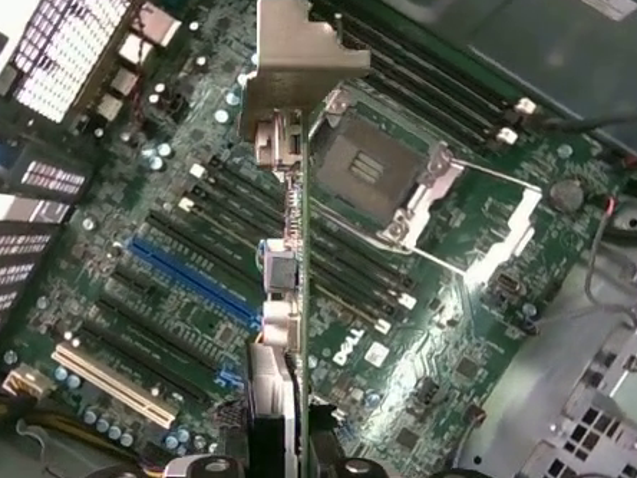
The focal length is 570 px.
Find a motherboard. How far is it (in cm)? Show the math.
Location: (135, 323)
Endpoints: (89, 129), (501, 374)
Size in the image = √((501 - 89)² + (374 - 129)²) = 479 px
Actual size ≈ 29.8 cm
Distance from the camera = focal length × actual size / size in the image = 570 × 29.8 / 479 = 35.5 cm
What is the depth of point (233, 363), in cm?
35.7
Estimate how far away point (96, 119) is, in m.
0.34
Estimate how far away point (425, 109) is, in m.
0.35
